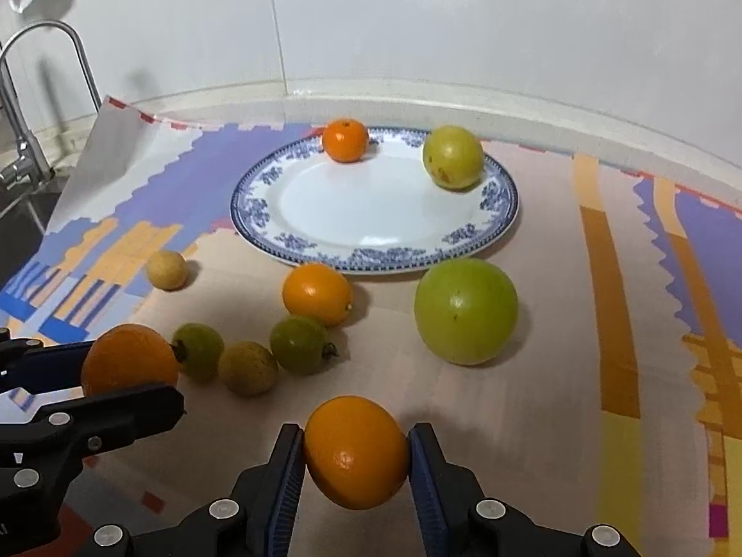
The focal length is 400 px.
To set a cup down right next to the small yellow fruit near (166, 267), which side of the image should it go on, left or right? left
To focus on the little orange near (355, 446) instead of the green fruit near (465, 301), should a photographer set the lens nearer or farther? nearer
Is the small yellow fruit near (166, 267)'s center x pixel coordinate less than the little orange near (355, 446)'s? yes
